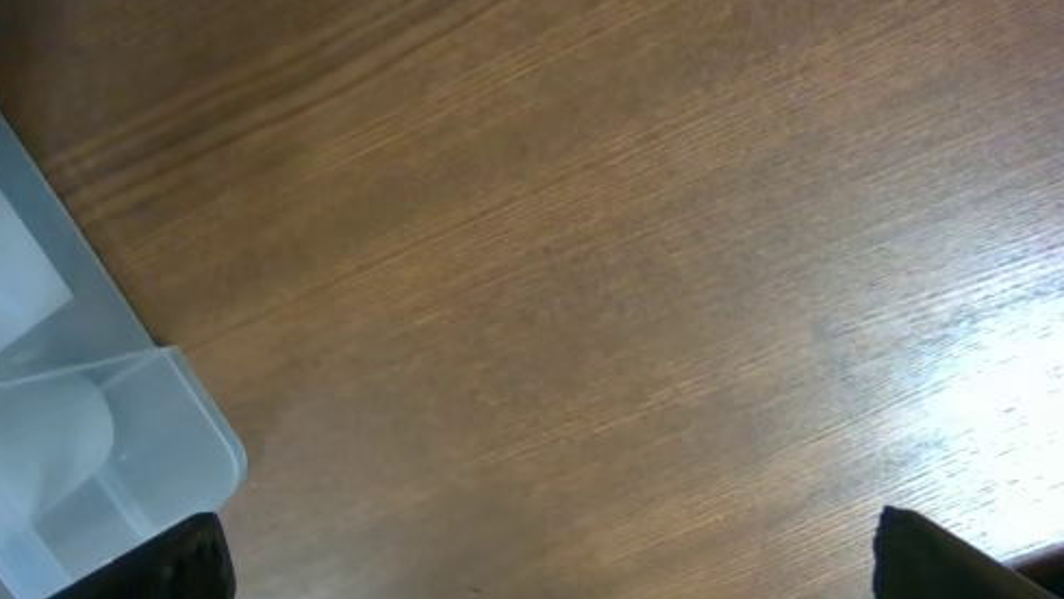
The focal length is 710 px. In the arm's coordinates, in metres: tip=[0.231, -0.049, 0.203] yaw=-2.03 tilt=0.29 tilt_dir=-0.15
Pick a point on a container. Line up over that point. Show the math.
Container: pixel (44, 441)
Where the gripper would land: (582, 299)
Offset right in the picture ~ -0.210 m
Offset up in the picture ~ -0.052 m
Picture right, in the arm's axes = (cos(yaw), sin(yaw)) = (cos(-2.03), sin(-2.03)) = (-0.443, -0.896)
Picture up, in the arm's axes = (-sin(yaw), cos(yaw)) = (0.896, -0.443)
Move = offset right * picture right + offset up * picture up = -0.210 * (-0.443, -0.896) + (-0.052) * (0.896, -0.443) = (0.046, 0.211) m
Target = tip + move = (0.231, -0.049) + (0.046, 0.211) = (0.277, 0.162) m
Length of the move = sqrt(0.046**2 + 0.211**2) = 0.216 m
Lined up to begin with (within 0.02 m)? 0.216 >= 0.02, so no
